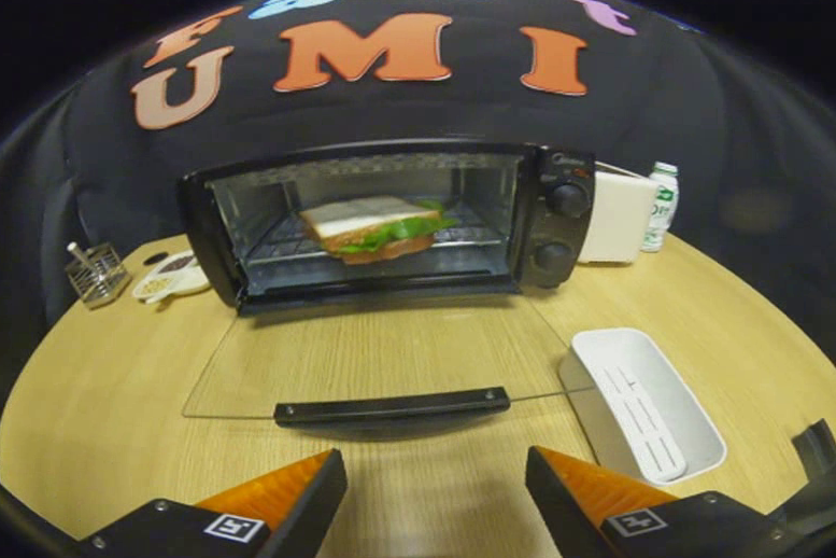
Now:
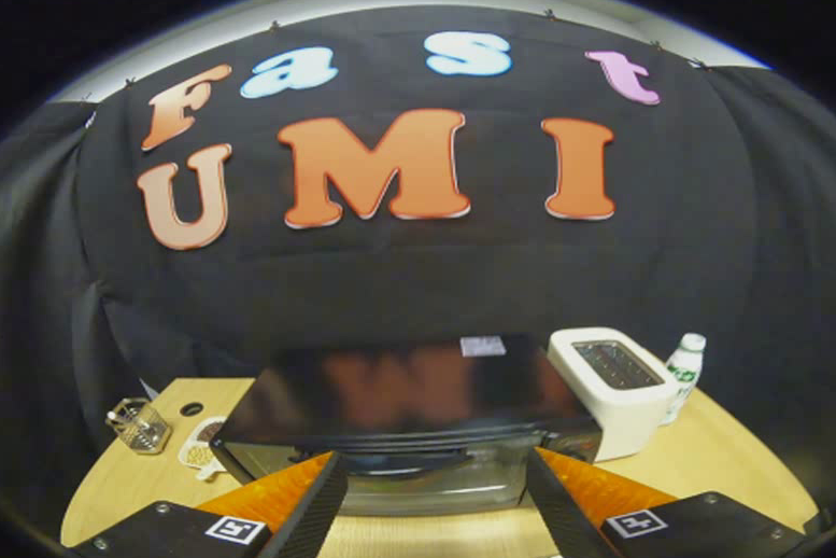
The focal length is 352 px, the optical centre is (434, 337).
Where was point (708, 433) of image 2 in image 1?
[694, 259]
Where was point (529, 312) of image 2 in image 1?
hidden
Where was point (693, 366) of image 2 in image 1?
[670, 186]
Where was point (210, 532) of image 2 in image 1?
on the gripper
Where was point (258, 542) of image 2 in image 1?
on the gripper
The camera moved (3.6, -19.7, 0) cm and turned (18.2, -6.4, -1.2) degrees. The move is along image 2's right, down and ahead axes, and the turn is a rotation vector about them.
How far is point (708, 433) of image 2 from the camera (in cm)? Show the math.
Same point in image 1: (694, 259)
Lens distortion: too large to triangulate
Depth ~ 47.5 cm
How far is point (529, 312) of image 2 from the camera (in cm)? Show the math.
Same point in image 1: hidden, so can't triangulate
Depth ~ 84.0 cm
